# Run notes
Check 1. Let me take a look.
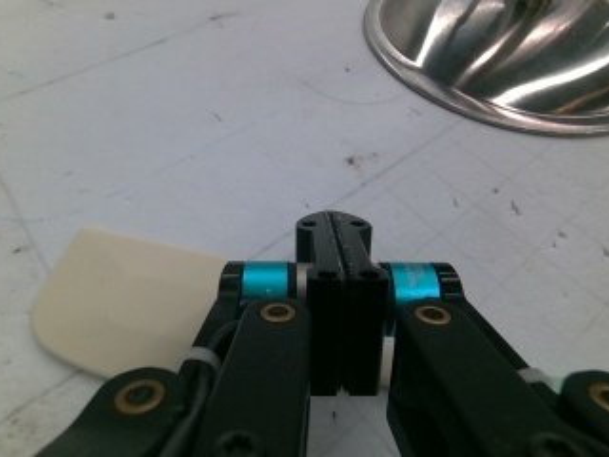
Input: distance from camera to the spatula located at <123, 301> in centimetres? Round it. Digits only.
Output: 12
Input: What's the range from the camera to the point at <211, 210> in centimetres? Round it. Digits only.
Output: 14
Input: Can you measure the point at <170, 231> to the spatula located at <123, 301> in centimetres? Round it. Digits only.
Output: 3
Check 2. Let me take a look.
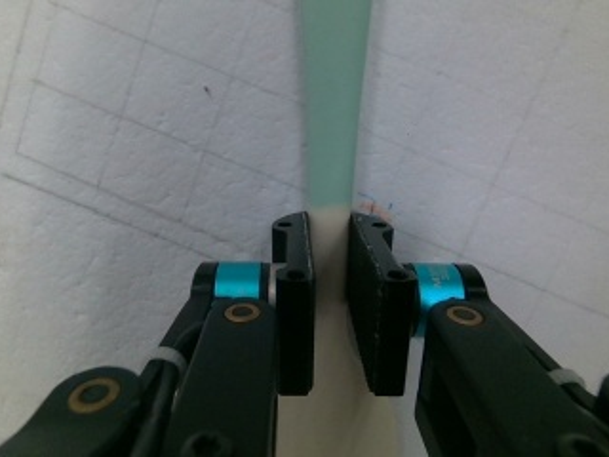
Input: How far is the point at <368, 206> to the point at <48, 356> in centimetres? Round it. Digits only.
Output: 10
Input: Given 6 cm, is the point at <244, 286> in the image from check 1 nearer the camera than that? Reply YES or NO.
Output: NO.
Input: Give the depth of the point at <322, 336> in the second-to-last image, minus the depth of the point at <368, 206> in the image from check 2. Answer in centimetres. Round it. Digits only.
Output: -3
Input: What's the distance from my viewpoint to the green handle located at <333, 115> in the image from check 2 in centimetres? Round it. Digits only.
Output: 10
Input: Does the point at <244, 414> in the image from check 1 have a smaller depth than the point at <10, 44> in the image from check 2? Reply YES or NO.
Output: YES.
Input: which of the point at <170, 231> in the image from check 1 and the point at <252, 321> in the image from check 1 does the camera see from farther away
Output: point at <170, 231> in the image from check 1
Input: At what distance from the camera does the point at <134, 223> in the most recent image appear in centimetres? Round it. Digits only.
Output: 11
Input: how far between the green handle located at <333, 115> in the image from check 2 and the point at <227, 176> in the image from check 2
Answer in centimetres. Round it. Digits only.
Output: 3
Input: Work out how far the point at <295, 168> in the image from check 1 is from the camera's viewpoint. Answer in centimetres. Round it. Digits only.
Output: 15
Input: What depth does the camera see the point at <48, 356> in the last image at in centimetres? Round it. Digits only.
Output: 12
